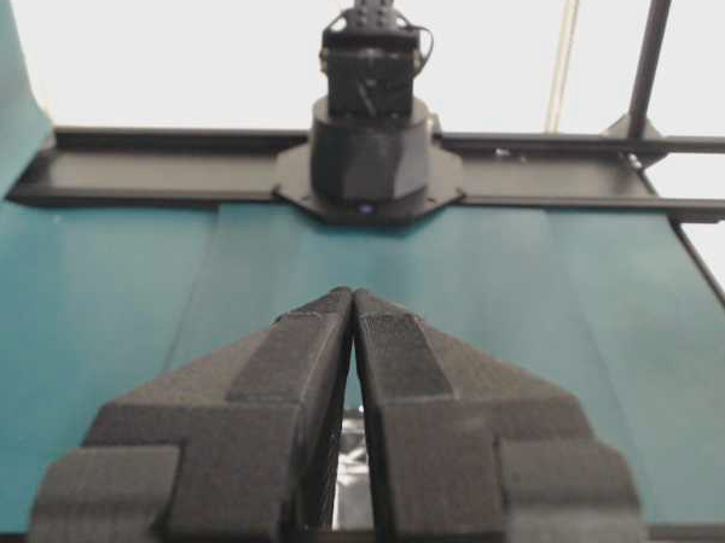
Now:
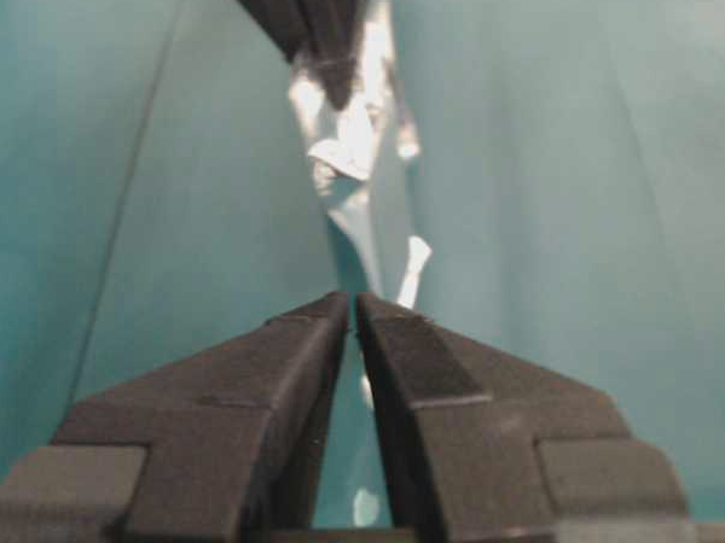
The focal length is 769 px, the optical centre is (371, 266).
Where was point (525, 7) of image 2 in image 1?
[499, 242]
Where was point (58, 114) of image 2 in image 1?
[101, 324]
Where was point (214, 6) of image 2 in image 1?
[238, 243]
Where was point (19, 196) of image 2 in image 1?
[63, 388]
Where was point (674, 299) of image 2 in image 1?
[644, 467]
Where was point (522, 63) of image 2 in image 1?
[498, 283]
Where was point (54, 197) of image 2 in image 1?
[94, 388]
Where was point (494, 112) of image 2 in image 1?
[476, 320]
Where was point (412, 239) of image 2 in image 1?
hidden
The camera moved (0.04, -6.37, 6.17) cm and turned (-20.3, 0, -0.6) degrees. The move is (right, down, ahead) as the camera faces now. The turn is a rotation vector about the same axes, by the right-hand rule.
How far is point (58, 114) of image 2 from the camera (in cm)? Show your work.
Match in image 1: (101, 324)
Lens distortion: small
Corrected for the turn = (101, 324) rotated by (20.3, 0, 0.6) degrees = (92, 43)
Shift in y = 43 - 114 = -71 px
Pixels from centre = 43 - 266 = -223 px
Depth = (focal length * move down - pixels from centre * move ahead) / shift = (769 * (-6.37) - (-223) * 6.17) / (-71) = (-4898.53 - (-1375.91)) / (-71) = -3522.62 / (-71) = 49.6 cm
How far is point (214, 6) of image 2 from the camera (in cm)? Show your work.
Match in image 1: (238, 243)
Lens distortion: small
Corrected for the turn = (238, 243) rotated by (20.3, 0, 0.6) degrees = (229, -46)
Shift in y = -46 - 6 = -52 px
Pixels from centre = -46 - 266 = -312 px
Depth = (focal length * move down - pixels from centre * move ahead) / shift = (769 * (-6.37) - (-312) * 6.17) / (-52) = (-4898.53 - (-1925.04)) / (-52) = -2973.49 / (-52) = 57.2 cm
